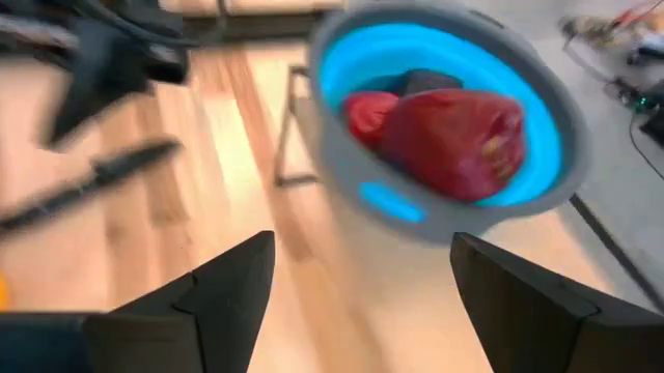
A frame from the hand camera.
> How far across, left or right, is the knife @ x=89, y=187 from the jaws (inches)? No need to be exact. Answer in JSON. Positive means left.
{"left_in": 11}
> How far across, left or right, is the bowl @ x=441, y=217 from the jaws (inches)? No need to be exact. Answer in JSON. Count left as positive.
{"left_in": -2}
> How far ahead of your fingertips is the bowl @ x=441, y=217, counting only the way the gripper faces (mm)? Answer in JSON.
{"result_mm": 64}
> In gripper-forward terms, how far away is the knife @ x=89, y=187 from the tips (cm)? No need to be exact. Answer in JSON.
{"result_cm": 25}
